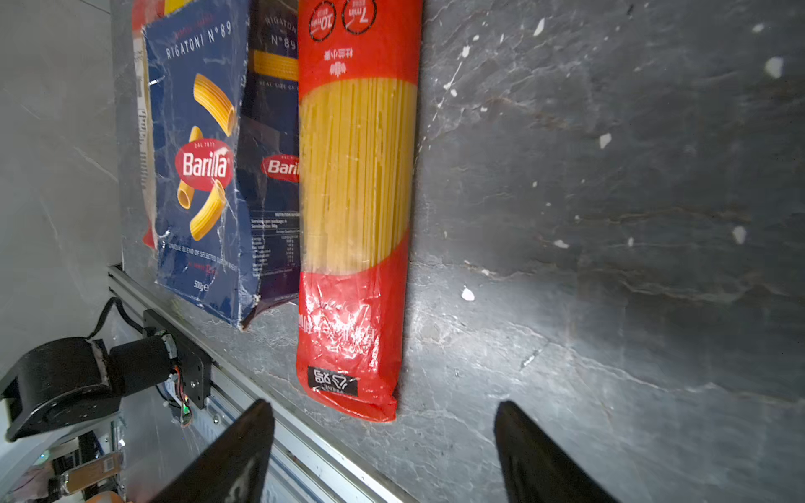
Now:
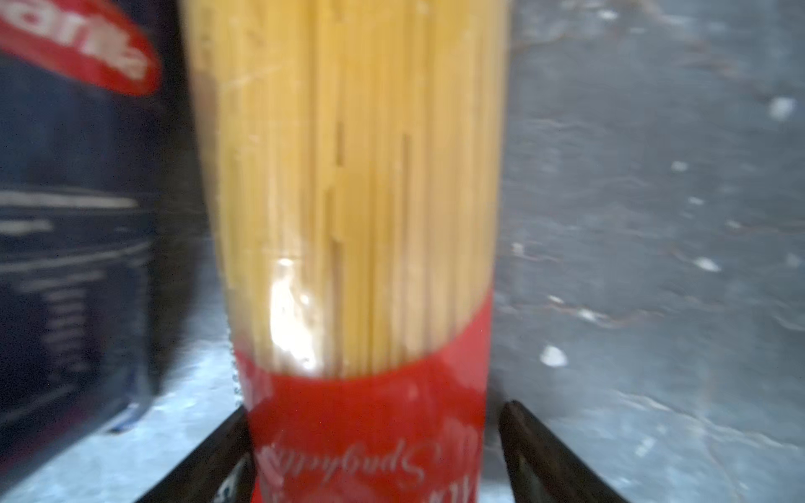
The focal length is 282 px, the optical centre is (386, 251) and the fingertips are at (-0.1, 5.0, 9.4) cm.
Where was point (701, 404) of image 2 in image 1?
[567, 338]
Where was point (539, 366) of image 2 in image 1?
[460, 299]
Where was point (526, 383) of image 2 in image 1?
[454, 308]
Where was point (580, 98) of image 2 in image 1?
[472, 153]
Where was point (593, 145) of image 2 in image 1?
[480, 177]
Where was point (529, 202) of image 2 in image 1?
[449, 210]
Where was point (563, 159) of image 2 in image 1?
[464, 186]
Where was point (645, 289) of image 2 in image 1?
[519, 259]
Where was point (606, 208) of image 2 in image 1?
[491, 211]
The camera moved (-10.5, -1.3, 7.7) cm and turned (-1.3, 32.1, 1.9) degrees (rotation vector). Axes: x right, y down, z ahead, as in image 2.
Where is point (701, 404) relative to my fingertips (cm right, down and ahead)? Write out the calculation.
Same point in image 1: (567, 338)
Lens distortion: small
Without the rotation = (567, 338) rotated by (1.3, -32.1, -1.9) degrees = (391, 315)
Disparity in x = 391 - 701 = -310 px
Pixels from centre = 391 - 386 = 5 px
Depth = (focal length * move right - pixels from centre * move ahead) / disparity = (282 * (-10.5) - 5 * 7.7) / (-310) = (-2961 - 38.5) / (-310) = -2999.5 / (-310) = 9.7 cm
Right of the camera: about 10.9 cm
Down from the camera: about 4.9 cm
From the fingertips = (right, down, depth) - fingertips = (10.9, 4.9, 9.7) - (-0.1, 5.0, 9.4) = (11.0, -0.1, 0.3) cm
Would the fingertips close on that exact spot? no
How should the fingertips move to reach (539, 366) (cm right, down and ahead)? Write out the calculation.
Same point in image 1: (460, 299)
Lens distortion: small
Without the rotation = (460, 299) rotated by (1.3, -32.1, -1.9) degrees = (299, 293)
Disparity in x = 299 - 539 = -240 px
Pixels from centre = 299 - 386 = -87 px
Depth = (focal length * move right - pixels from centre * move ahead) / disparity = (282 * (-10.5) - (-87) * 7.7) / (-240) = (-2961 - (-669.9)) / (-240) = -2291.1 / (-240) = 9.5 cm
Right of the camera: about 5.2 cm
Down from the camera: about 3.6 cm
From the fingertips = (right, down, depth) - fingertips = (5.2, 3.6, 9.5) - (-0.1, 5.0, 9.4) = (5.3, -1.4, 0.1) cm
Would the fingertips close on that exact spot? no
